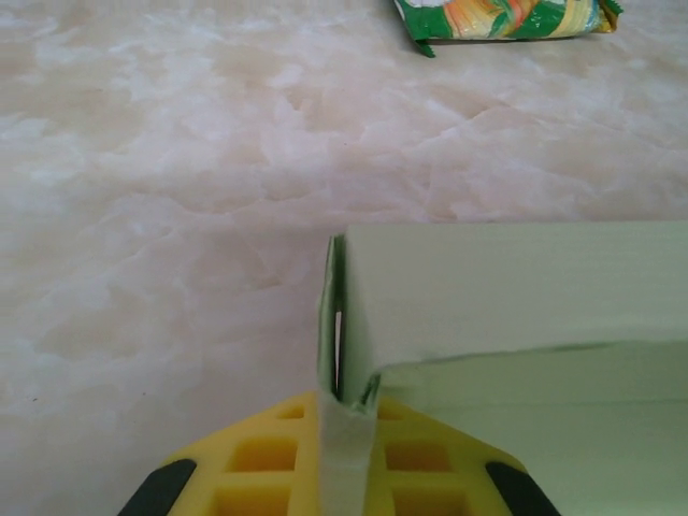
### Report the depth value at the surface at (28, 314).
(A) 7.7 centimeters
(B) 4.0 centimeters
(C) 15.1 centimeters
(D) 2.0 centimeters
(C) 15.1 centimeters

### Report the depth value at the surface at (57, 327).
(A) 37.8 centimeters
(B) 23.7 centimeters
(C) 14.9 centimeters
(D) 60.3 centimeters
(C) 14.9 centimeters

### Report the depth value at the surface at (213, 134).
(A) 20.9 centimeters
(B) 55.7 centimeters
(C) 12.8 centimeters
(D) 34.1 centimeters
(A) 20.9 centimeters

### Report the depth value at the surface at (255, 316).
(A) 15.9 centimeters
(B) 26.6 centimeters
(A) 15.9 centimeters

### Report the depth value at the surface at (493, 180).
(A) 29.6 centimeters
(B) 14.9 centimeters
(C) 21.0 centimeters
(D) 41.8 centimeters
(C) 21.0 centimeters

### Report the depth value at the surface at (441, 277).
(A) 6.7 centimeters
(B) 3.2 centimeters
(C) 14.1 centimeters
(A) 6.7 centimeters

